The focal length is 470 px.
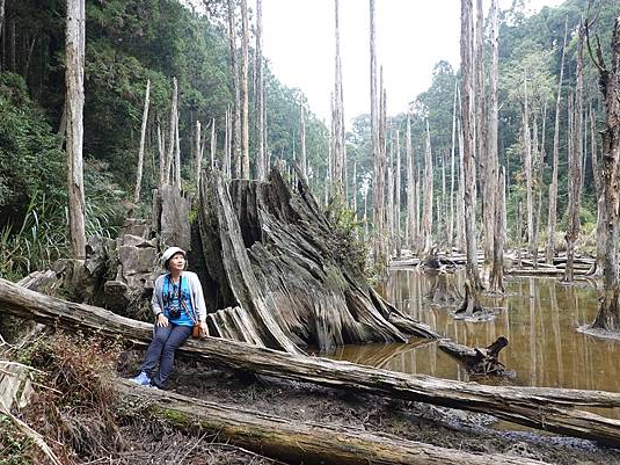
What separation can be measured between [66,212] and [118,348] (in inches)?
242

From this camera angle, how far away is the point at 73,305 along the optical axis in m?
4.38

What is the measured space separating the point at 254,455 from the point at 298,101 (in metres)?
54.4

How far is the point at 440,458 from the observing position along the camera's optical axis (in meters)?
3.03

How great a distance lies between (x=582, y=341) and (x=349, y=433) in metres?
5.75

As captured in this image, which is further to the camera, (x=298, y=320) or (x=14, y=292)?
(x=298, y=320)

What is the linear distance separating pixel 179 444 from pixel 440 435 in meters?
2.07

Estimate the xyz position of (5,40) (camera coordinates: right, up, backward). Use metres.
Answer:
(-9.65, 6.09, -14.99)

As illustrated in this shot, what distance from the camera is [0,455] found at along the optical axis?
233 cm

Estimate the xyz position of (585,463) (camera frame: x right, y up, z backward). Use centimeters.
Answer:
(202, -169, -335)

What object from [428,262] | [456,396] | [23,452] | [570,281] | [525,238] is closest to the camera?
[23,452]

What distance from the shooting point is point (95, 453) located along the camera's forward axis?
292 cm

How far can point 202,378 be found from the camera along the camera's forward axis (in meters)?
4.86

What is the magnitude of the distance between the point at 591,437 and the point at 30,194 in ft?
32.1

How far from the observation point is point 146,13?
18.4m

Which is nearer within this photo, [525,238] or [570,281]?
[570,281]

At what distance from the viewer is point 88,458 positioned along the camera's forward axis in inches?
113

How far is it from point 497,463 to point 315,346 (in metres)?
4.38

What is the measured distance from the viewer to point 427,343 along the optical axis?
7.31 metres

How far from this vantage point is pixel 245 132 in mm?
18135

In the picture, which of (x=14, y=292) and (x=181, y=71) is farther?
(x=181, y=71)

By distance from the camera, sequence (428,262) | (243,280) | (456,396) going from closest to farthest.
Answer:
(456,396) → (243,280) → (428,262)

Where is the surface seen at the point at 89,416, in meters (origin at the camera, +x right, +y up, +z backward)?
(-1.47, -1.23, -3.15)
